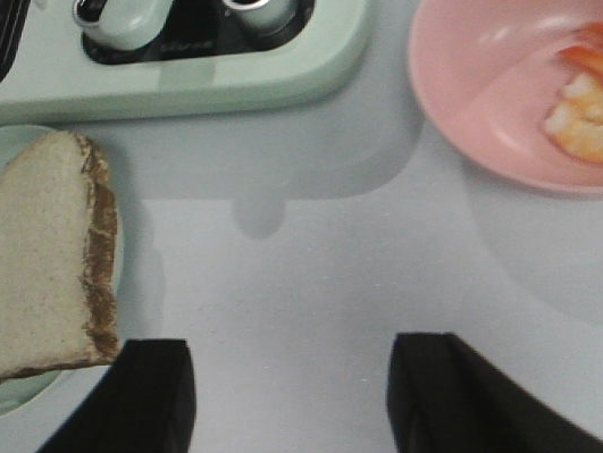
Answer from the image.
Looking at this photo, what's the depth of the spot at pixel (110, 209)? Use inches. Depth: 12.0 in.
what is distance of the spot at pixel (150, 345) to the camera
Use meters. 0.107 m.
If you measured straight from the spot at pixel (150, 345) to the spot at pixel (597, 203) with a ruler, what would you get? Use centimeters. Around 23.8 cm.
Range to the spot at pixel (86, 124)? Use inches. That's 14.6 in.
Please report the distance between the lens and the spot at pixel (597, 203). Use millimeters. It's roughly 271 mm from the lens.
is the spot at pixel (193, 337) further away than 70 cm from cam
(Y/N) N
